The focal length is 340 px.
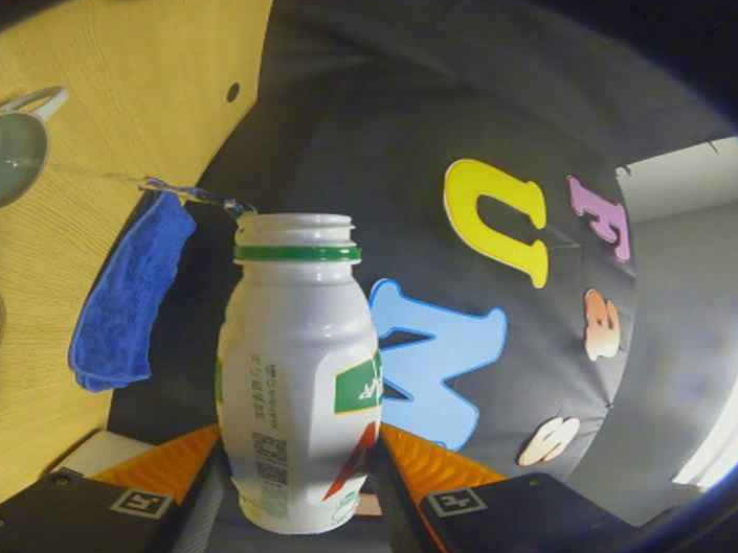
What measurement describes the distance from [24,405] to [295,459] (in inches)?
11.85

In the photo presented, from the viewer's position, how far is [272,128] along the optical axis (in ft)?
1.72

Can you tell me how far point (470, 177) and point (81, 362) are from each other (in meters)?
0.68

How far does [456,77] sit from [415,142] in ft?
0.67

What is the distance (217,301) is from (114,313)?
0.592 ft

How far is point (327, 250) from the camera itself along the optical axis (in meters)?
0.09

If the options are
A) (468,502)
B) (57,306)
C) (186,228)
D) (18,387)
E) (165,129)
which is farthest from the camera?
(186,228)

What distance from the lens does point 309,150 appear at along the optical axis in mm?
539

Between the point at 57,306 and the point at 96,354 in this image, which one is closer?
the point at 57,306

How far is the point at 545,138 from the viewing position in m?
0.61

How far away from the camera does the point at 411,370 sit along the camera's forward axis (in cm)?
53.1

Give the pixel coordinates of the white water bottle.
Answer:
[295, 371]

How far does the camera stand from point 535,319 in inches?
22.62

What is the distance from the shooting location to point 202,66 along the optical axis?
13.95 inches

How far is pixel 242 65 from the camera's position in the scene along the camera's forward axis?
1.513 feet

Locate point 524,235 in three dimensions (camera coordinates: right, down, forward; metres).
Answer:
(0.325, -0.099, 0.637)

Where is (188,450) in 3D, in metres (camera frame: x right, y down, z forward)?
(-0.063, 0.072, 0.094)

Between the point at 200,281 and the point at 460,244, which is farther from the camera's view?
the point at 460,244
